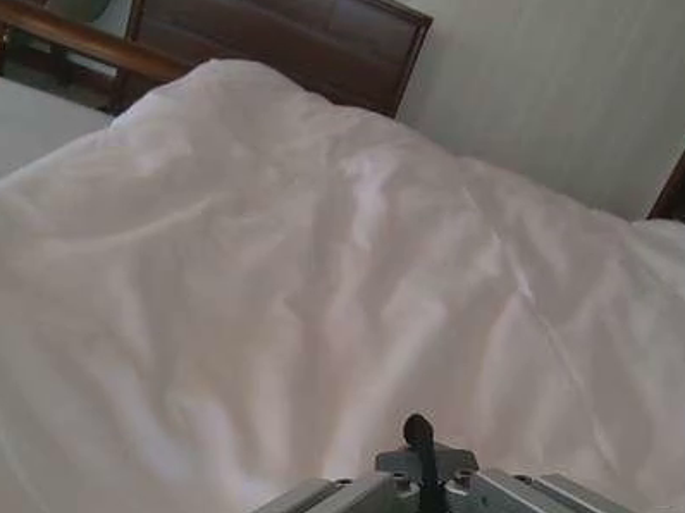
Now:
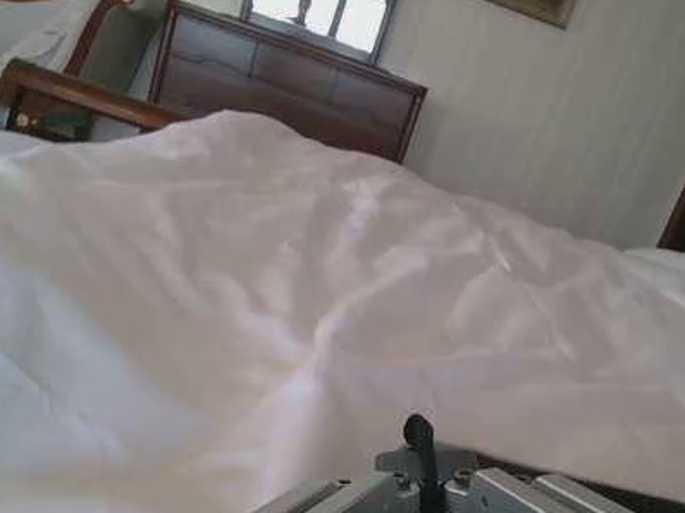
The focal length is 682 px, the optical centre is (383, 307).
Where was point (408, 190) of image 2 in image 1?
[416, 170]
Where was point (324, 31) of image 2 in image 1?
out of view
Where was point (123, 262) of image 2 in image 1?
[71, 415]
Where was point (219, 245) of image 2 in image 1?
[200, 324]
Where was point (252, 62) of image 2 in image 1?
out of view
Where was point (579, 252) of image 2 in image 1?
[596, 244]
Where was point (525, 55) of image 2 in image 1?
out of view
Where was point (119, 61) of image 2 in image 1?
out of view
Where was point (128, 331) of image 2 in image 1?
out of view
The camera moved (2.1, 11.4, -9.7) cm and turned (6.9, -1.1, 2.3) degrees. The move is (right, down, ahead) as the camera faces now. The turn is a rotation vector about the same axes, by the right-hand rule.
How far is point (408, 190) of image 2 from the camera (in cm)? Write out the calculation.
Same point in image 1: (416, 170)
Lens distortion: small
Corrected for the turn = (416, 170) rotated by (-6.9, 1.1, -2.3) degrees = (425, 252)
Shift in y = 252 - 190 = 62 px
Pixels from centre = 252 - 307 = -55 px
Depth = (focal length * move down - pixels from centre * move ahead) / shift = (682 * 11.4 - (-55) * (-9.7)) / 62 = (7774.8 - 533.5) / 62 = 7241.3 / 62 = 116.8 cm
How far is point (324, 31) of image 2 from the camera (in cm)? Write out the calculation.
Same point in image 1: out of view, so can't triangulate
Depth by eye ~ 334.3 cm
